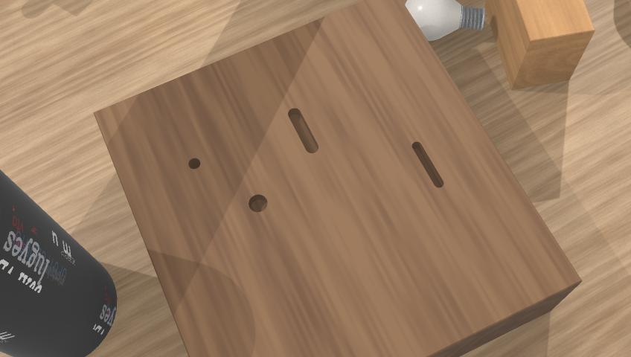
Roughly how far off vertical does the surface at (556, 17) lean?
90 deg

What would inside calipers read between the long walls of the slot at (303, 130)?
6 mm

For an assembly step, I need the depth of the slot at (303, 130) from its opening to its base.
5 mm

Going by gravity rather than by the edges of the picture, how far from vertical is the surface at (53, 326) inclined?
0 deg

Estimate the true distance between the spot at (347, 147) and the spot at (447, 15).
104 mm

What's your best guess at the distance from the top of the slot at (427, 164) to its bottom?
7 mm

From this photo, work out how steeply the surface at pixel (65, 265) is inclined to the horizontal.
90 deg

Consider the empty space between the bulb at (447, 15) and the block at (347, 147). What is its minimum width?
10 mm

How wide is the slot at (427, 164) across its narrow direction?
4 mm

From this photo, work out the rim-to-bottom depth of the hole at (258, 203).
5 mm

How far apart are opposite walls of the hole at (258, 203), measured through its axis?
8 mm

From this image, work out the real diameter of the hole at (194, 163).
5 mm

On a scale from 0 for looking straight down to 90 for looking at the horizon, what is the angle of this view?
24 deg

